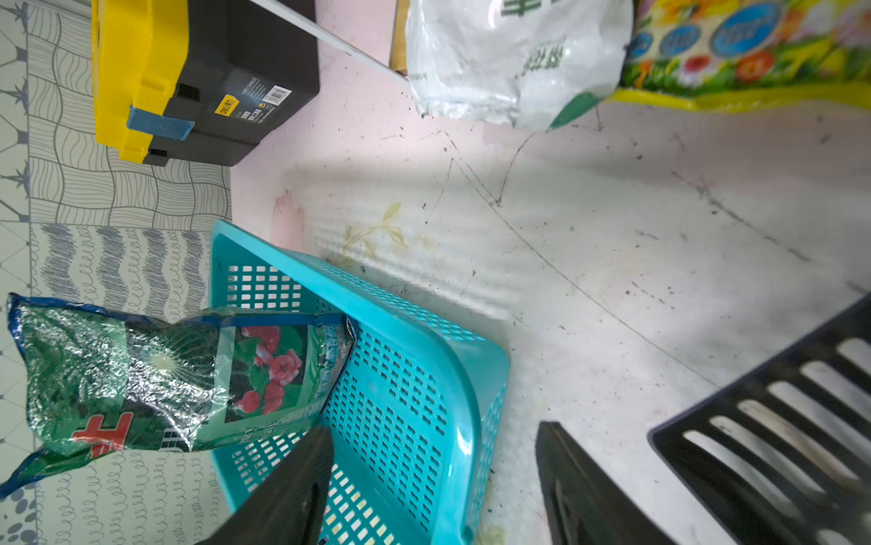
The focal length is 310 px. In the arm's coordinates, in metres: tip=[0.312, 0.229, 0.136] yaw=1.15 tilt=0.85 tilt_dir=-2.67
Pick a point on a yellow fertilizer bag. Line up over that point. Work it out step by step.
Yellow fertilizer bag: pixel (721, 55)
Where the gripper would land: (468, 419)
Error right in the image ≈ 0.068 m
Error up in the image ≈ 0.109 m
Image right, in the arm's axes = (cos(yaw), sin(yaw)) = (cos(1.15), sin(1.15)) = (0.408, 0.913)
Image up, in the arm's axes = (-sin(yaw), cos(yaw)) = (-0.913, 0.408)
Move = error right * image right + error up * image up = 0.068 * (0.408, 0.913) + 0.109 * (-0.913, 0.408) = (-0.072, 0.107) m
Target = tip + move = (0.312, 0.229) + (-0.072, 0.107) = (0.240, 0.336) m
Length of the move = sqrt((-0.072)^2 + 0.107^2) = 0.129 m
Lined up before moving (within 0.02 m)? 0.129 >= 0.02, so no
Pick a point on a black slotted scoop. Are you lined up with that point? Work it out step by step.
Black slotted scoop: pixel (769, 449)
Where the gripper would land: (468, 419)
Error right in the image ≈ 0.082 m
Error up in the image ≈ -0.018 m
Image right, in the arm's axes = (cos(yaw), sin(yaw)) = (cos(1.15), sin(1.15)) = (0.408, 0.913)
Image up, in the arm's axes = (-sin(yaw), cos(yaw)) = (-0.913, 0.408)
Move = error right * image right + error up * image up = 0.082 * (0.408, 0.913) + (-0.018) * (-0.913, 0.408) = (0.050, 0.068) m
Target = tip + move = (0.312, 0.229) + (0.050, 0.068) = (0.362, 0.297) m
Length of the move = sqrt(0.050^2 + 0.068^2) = 0.084 m
Lined up (within 0.02 m)? 0.084 >= 0.02, so no
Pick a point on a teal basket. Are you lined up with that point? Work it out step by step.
Teal basket: pixel (413, 411)
Where the gripper would land: (468, 419)
Error right in the image ≈ -0.130 m
Error up in the image ≈ -0.065 m, ignoring height (the point only appears above the landing spot because of the viewpoint)
Image right, in the arm's axes = (cos(yaw), sin(yaw)) = (cos(1.15), sin(1.15)) = (0.408, 0.913)
Image up, in the arm's axes = (-sin(yaw), cos(yaw)) = (-0.913, 0.408)
Move = error right * image right + error up * image up = -0.130 * (0.408, 0.913) + (-0.065) * (-0.913, 0.408) = (0.006, -0.145) m
Target = tip + move = (0.312, 0.229) + (0.006, -0.145) = (0.318, 0.084) m
Length of the move = sqrt(0.006^2 + (-0.145)^2) = 0.145 m
Lined up (within 0.02 m)? 0.145 >= 0.02, so no
